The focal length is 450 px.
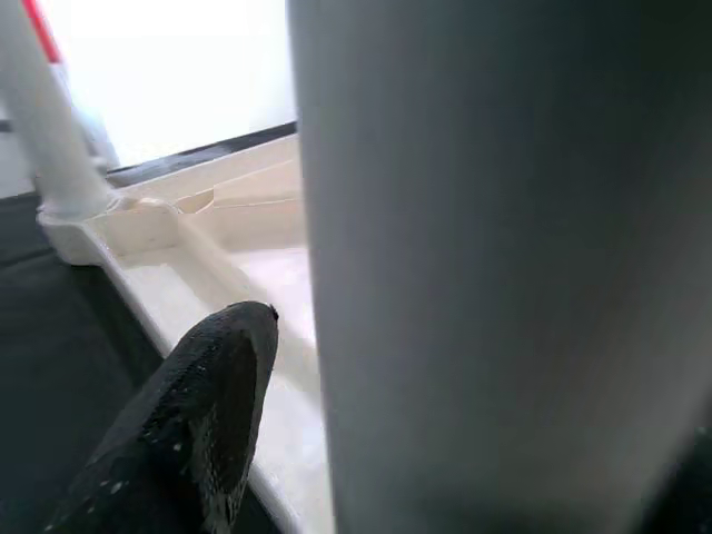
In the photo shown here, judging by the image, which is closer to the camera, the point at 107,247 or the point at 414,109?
the point at 414,109

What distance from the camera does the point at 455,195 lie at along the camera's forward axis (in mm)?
34

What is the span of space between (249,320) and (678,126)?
7.2 cm

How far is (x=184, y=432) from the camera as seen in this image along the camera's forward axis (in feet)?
0.196

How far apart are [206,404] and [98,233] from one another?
317mm

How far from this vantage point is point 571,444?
0.044m

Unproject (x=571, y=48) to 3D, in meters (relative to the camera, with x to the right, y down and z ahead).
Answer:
(0.013, -0.013, 0.028)

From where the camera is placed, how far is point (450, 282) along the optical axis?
0.038 meters

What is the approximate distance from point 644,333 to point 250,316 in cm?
6.7

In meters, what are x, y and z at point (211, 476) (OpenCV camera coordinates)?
(-0.020, 0.030, 0.064)

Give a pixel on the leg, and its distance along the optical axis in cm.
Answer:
(501,267), 3.5 cm

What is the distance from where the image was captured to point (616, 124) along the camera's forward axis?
0.095 feet

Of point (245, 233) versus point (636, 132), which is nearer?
point (636, 132)

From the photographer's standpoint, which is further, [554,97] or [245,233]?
[245,233]

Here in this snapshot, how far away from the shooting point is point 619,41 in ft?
0.089

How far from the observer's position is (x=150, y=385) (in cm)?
6.7

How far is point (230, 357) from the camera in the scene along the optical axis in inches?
2.90

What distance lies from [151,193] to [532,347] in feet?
1.296
